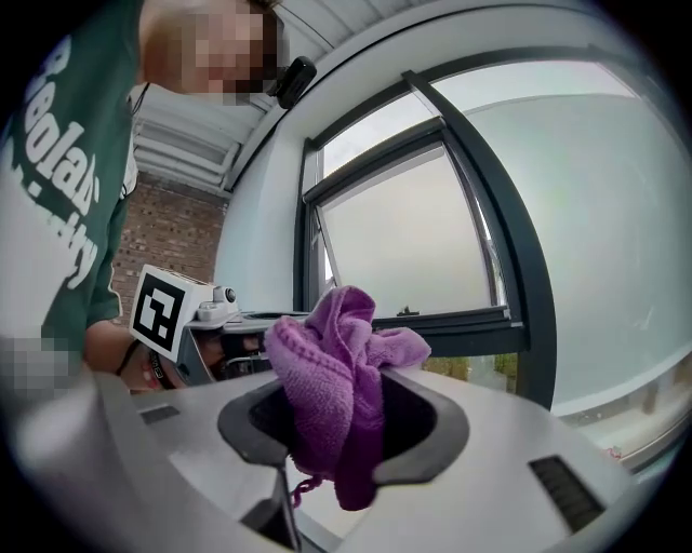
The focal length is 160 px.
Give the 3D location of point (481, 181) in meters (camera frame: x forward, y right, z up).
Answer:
(0.363, 0.409, 0.298)

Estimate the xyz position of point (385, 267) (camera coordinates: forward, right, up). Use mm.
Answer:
(726, 178, 60)

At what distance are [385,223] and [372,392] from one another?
2.449 feet

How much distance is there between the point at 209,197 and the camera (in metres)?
1.300

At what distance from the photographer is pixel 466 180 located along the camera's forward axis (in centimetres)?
45.8

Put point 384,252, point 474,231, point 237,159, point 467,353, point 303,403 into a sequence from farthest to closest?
1. point 237,159
2. point 384,252
3. point 474,231
4. point 467,353
5. point 303,403

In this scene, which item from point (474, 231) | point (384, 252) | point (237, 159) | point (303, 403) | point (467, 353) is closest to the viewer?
point (303, 403)

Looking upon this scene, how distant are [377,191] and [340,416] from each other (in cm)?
87.3

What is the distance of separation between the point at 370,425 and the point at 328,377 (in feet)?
0.145

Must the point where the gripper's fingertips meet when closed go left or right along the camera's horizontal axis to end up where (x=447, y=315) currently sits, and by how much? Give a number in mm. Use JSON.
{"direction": "right", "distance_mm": 299}

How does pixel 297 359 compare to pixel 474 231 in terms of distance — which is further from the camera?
pixel 474 231

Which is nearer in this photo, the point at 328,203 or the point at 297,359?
the point at 297,359

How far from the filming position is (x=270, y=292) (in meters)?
0.698

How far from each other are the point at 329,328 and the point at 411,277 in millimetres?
630

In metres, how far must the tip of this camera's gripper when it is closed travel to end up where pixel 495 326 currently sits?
0.450

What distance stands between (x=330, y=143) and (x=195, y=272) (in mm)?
1588

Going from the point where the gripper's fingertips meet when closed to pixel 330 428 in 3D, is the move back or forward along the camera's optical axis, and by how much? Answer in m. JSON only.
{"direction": "back", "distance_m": 0.039}

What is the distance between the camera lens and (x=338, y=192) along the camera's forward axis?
2.640 feet

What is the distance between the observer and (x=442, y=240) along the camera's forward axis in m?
0.578

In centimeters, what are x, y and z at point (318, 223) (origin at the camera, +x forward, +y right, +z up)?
(89.8, -15.9, 33.0)

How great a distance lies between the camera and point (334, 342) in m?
0.089

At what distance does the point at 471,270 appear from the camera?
1.683 feet

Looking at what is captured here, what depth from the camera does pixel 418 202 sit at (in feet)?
2.068

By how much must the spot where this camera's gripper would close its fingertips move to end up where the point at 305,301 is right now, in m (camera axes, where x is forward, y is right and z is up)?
(0.669, -0.191, -0.051)

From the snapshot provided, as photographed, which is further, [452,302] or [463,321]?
[452,302]

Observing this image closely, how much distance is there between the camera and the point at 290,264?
800mm

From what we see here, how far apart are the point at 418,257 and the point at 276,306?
658mm
